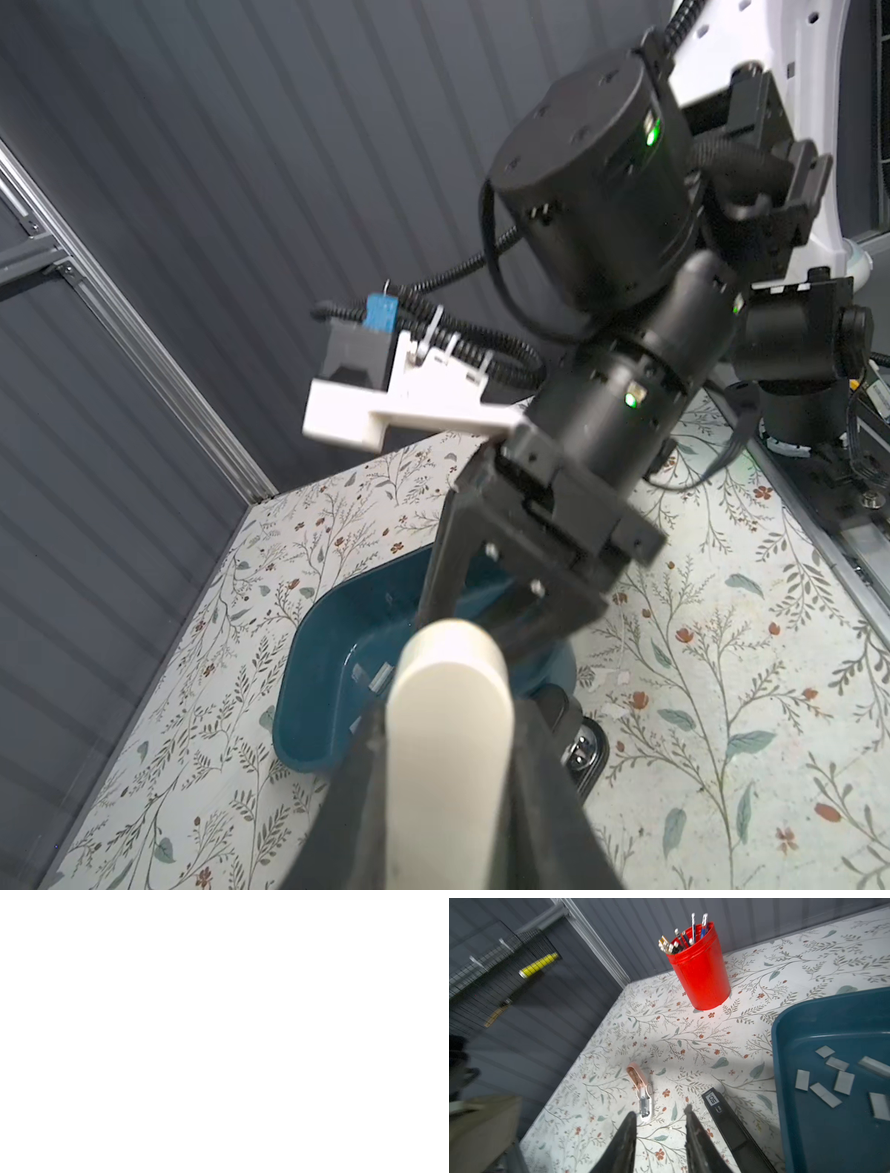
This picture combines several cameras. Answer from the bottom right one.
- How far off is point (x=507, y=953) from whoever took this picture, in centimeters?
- 48.3 centimeters.
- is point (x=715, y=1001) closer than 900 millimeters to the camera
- Yes.
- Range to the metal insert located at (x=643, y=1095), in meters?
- 0.321 meters.
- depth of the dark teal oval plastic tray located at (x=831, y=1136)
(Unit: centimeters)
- 17.2 centimeters.
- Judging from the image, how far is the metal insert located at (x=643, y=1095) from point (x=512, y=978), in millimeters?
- 558 millimeters.
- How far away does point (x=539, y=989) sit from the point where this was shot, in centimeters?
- 56.8 centimeters.
